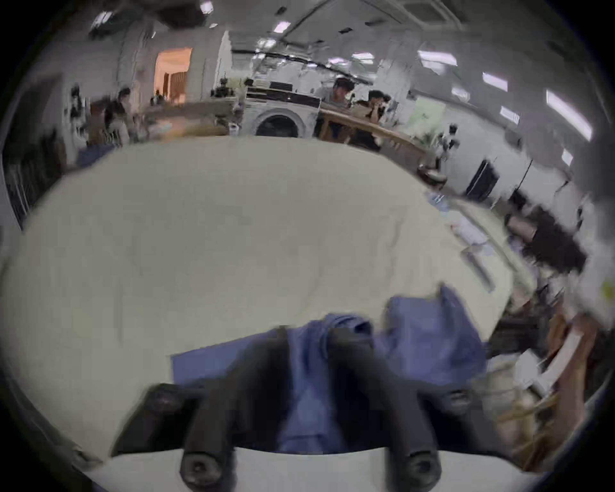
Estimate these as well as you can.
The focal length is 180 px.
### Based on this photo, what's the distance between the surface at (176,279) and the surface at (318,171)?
About 41 cm.

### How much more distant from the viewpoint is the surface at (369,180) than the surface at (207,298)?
About 26 cm.

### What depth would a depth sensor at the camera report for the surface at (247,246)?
About 27 cm.

